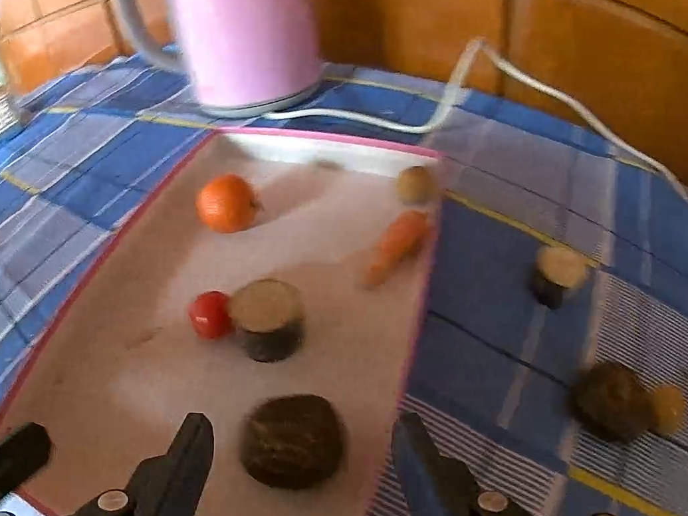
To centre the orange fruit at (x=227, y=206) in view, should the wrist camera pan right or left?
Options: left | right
left
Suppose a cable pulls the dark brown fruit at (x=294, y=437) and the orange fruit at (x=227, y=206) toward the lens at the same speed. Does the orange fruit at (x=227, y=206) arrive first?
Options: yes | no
no
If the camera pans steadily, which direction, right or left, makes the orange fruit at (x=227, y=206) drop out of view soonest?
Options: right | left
right
